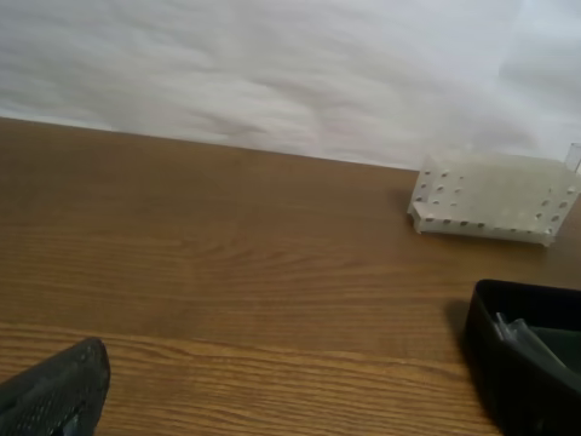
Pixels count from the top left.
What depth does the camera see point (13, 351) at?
279 mm.
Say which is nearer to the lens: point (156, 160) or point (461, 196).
Point (461, 196).
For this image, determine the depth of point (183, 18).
540 mm.
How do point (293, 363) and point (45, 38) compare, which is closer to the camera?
Point (293, 363).
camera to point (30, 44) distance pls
565 mm.
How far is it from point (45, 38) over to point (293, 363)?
571 mm.
